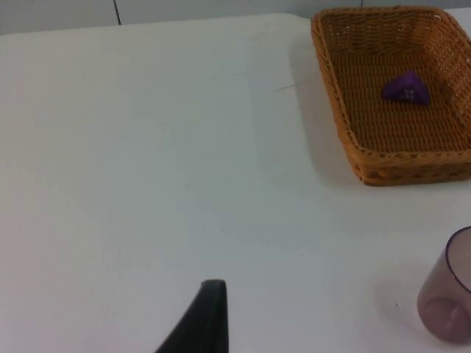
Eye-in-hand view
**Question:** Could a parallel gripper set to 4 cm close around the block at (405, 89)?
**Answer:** No.

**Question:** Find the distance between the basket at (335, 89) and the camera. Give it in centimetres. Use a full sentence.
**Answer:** The distance from the camera to the basket at (335, 89) is 53.9 cm.

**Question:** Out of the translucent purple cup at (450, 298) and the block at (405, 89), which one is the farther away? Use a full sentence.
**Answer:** Of the pair the translucent purple cup at (450, 298) and the block at (405, 89), the one farther out is the block.

